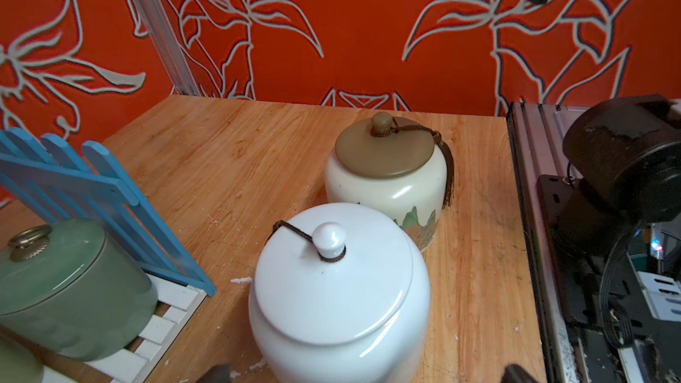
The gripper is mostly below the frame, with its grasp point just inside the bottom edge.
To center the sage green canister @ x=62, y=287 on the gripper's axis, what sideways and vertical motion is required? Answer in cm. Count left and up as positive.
(20.6, -4.4)
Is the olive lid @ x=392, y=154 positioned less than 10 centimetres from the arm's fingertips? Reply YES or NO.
NO
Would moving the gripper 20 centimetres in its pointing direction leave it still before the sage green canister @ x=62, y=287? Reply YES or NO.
NO
